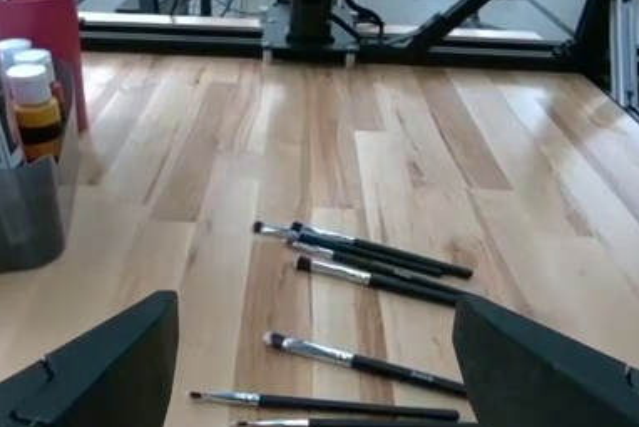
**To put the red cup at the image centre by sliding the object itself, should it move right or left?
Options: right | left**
right

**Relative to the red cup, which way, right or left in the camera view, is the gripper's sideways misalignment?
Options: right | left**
right

